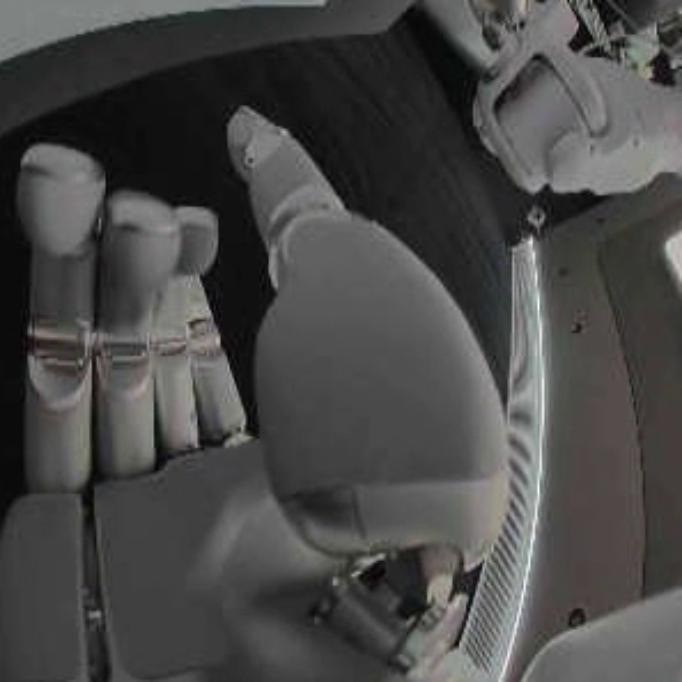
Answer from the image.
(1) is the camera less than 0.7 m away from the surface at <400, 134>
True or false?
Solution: false
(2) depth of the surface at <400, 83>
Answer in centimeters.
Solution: It's roughly 133.4 cm from the lens.
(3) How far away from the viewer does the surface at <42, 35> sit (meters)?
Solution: Its depth is about 0.069 m.
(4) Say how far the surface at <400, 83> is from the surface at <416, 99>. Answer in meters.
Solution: About 0.140 m apart.
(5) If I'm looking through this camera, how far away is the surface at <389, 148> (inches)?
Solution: Somewhere near 47.6 in.
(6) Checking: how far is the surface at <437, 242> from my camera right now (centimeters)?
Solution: About 145.7 cm from the camera.
